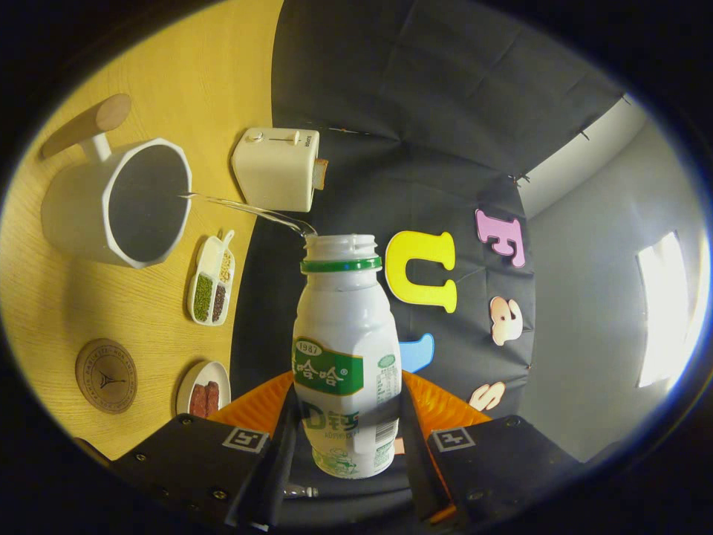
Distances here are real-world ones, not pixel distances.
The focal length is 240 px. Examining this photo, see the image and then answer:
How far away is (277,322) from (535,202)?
281.1cm

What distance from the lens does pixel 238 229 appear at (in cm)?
68.1

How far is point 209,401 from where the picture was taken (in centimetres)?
36.0

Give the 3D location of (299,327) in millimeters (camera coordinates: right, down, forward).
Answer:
(-26, 31, 105)

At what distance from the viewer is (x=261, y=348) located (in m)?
0.728

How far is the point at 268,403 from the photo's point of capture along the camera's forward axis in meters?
0.095

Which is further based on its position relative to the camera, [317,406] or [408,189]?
[408,189]

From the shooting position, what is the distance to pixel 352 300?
100 millimetres

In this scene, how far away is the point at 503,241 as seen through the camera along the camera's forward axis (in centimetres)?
122.5

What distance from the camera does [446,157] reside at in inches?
53.31

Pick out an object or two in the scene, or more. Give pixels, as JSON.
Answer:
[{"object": "bench", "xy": [57, 298]}]

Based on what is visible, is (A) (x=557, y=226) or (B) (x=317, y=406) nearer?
(B) (x=317, y=406)

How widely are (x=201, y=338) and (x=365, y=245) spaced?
1.676 ft

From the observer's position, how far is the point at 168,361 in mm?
287

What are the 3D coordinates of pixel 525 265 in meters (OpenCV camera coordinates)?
(1.016, -0.024, 1.213)

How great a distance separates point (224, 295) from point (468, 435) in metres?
0.605

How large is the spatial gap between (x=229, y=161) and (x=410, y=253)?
0.782 metres

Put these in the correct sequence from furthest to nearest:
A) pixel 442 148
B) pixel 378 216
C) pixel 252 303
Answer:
pixel 442 148, pixel 378 216, pixel 252 303
